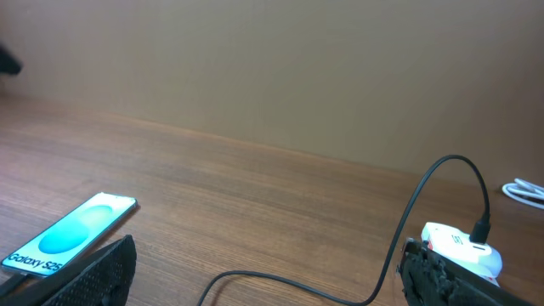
Q1. gripper has to go left to reach the phone at <59, 245>?
Options: No | Yes
A1. Yes

